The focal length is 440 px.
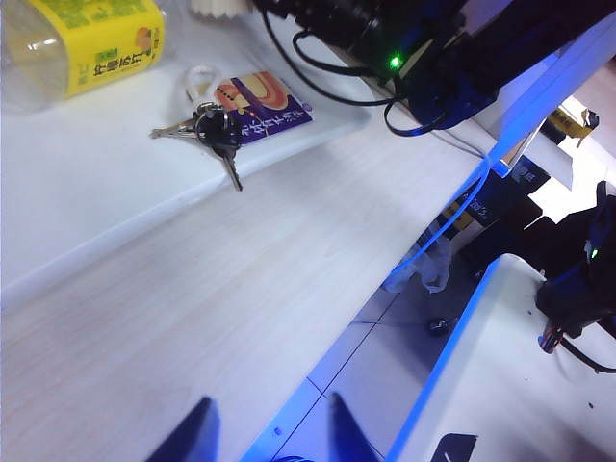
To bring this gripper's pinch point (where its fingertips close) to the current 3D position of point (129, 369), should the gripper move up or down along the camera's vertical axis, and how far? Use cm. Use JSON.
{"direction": "down", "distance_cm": 5.0}

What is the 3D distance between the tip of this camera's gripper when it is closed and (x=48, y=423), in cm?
22.0

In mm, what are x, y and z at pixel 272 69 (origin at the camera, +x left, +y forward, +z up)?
(44, 442, 164)

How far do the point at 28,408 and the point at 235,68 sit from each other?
31.6 centimetres

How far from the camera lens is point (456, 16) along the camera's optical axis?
0.357m

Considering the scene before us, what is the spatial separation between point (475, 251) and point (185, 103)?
54.96 inches

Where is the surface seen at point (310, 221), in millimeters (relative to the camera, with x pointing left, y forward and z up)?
(6, 429, 10)

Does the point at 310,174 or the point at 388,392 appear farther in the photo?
the point at 388,392

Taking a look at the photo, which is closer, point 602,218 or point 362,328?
point 602,218

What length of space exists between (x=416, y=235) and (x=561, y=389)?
209 millimetres

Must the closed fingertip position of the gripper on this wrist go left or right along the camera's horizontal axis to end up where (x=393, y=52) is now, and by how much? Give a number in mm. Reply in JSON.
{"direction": "right", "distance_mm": 77}

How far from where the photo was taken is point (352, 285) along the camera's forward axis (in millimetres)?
408

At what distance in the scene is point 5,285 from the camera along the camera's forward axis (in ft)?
0.741

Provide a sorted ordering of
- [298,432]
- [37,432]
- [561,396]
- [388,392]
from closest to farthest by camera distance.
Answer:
[37,432] < [561,396] < [298,432] < [388,392]

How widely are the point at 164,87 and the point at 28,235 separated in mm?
169

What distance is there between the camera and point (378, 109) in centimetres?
61.4

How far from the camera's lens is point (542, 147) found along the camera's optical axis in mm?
1272

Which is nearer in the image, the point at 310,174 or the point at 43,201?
the point at 43,201

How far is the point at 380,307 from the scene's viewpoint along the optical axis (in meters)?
1.440

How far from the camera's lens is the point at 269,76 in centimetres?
42.5

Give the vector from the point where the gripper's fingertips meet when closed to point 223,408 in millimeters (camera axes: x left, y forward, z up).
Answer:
(53, 201, -81)

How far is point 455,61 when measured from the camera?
0.371 meters

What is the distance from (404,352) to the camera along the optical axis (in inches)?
54.28

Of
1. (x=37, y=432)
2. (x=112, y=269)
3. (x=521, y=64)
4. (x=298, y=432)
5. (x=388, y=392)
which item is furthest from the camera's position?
(x=388, y=392)

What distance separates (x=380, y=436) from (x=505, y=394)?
34.91 inches

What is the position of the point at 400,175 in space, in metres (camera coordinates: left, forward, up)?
(-0.106, 0.547, 0.071)

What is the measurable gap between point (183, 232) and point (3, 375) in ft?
0.500
